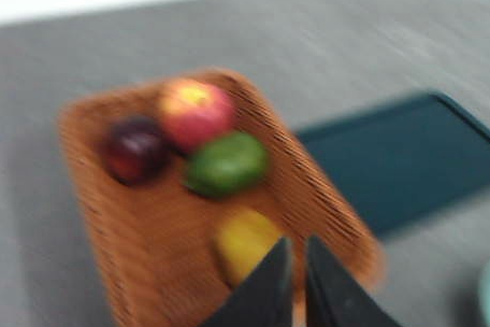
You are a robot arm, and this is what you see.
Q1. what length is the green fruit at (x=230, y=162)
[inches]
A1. 3.2in

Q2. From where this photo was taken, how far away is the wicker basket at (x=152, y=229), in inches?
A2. 17.3in

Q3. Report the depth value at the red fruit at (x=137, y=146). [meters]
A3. 0.445m

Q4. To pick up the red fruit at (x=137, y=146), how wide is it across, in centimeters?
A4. 5.9cm

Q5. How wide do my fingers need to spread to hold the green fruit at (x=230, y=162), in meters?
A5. 0.051m

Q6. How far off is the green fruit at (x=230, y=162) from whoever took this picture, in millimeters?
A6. 446mm

